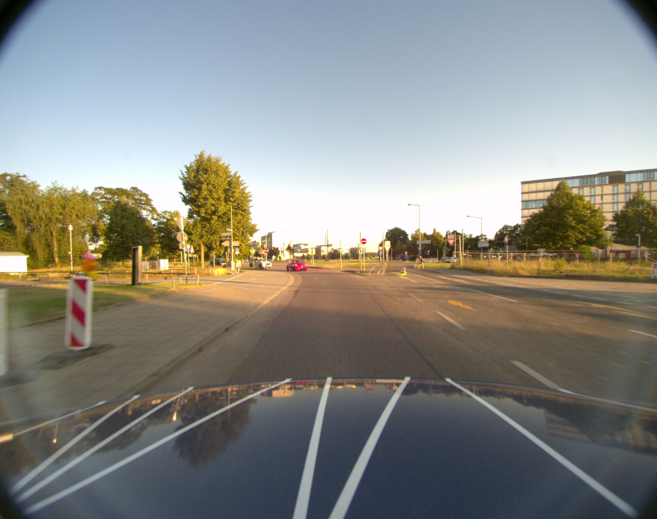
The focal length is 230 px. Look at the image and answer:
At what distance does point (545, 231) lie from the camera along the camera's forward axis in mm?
39949

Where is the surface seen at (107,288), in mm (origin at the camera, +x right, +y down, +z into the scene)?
(-11686, 1374, 12150)

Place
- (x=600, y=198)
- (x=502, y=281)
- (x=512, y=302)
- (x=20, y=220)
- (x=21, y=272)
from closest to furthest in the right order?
(x=512, y=302)
(x=502, y=281)
(x=21, y=272)
(x=20, y=220)
(x=600, y=198)

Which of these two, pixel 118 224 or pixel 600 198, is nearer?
pixel 118 224

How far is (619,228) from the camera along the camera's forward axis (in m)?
39.3

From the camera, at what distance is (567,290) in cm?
1119

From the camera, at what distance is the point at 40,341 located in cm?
447

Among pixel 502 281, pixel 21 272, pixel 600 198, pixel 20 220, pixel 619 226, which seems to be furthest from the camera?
pixel 600 198

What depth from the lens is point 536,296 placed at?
9.35m

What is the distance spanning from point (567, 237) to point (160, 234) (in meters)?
70.3

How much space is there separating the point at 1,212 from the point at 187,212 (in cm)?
2995

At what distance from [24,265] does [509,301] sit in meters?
41.8

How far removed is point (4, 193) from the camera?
101 ft

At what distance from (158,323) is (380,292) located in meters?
8.06

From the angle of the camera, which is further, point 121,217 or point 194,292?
point 121,217

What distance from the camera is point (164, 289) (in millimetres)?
11156

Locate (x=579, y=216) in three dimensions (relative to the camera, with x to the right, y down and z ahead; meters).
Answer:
(41.19, -7.46, 38.07)

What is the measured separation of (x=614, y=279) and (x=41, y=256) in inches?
2248

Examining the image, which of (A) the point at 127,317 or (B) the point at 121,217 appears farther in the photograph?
(B) the point at 121,217

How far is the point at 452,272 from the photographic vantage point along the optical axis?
21.9 m

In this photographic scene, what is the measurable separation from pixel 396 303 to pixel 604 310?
5790 mm

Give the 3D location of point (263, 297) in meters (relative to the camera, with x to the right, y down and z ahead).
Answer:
(-2.80, 1.49, 9.75)

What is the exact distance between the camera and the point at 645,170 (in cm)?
7406
